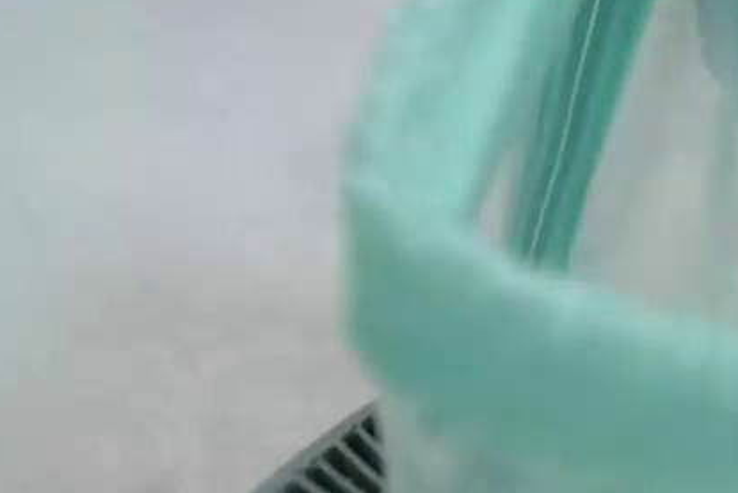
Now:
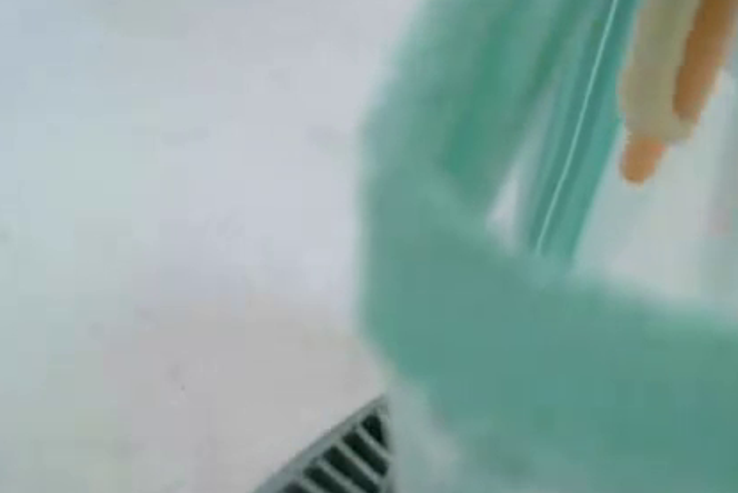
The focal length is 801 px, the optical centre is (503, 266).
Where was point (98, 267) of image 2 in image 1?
[111, 243]
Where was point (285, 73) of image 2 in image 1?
[308, 61]
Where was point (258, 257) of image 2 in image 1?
[272, 243]
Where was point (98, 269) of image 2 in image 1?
[111, 245]
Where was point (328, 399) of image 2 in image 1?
[335, 390]
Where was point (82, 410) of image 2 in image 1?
[88, 385]
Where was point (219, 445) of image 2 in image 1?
[224, 430]
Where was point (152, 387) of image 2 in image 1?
[159, 366]
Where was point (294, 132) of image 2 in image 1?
[314, 120]
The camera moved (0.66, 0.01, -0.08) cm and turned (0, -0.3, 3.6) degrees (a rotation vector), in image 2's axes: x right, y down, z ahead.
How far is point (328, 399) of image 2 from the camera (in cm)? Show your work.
Same point in image 1: (335, 390)
Lens distortion: small
Without the rotation = (335, 390) rotated by (0, 0.3, -3.6) degrees = (347, 400)
Disparity in x = 347 − 328 = 19 px
Pixels from centre = 347 − 503 = -156 px
Depth = (focal length × move right − pixels from centre × move ahead) / disparity = (801 × 0.66 − (-156) × (-0.08)) / 19 = (528.66 − 12.48) / 19 = 516.18 / 19 = 27.2 cm
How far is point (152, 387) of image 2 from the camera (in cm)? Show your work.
Same point in image 1: (159, 366)
Lens distortion: small
Without the rotation = (159, 366) rotated by (0, 0.3, -3.6) degrees = (171, 387)
Disparity in x = 171 − 152 = 19 px
Pixels from centre = 171 − 503 = -332 px
Depth = (focal length × move right − pixels from centre × move ahead) / disparity = (801 × 0.66 − (-332) × (-0.08)) / 19 = (528.66 − 26.56) / 19 = 502.1 / 19 = 26.4 cm
